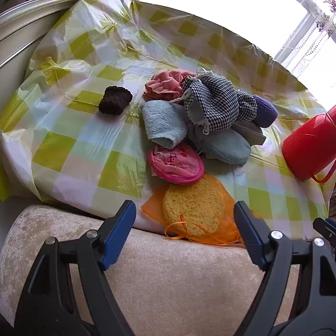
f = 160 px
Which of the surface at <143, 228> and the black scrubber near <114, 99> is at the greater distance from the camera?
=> the black scrubber near <114, 99>
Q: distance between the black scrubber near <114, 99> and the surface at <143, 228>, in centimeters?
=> approx. 18.9 centimeters
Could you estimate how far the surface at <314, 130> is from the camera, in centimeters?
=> approx. 24.3 centimeters
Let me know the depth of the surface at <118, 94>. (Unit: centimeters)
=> approx. 22.9 centimeters
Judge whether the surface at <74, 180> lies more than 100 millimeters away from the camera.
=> yes
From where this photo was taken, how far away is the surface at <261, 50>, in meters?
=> approx. 0.405 meters
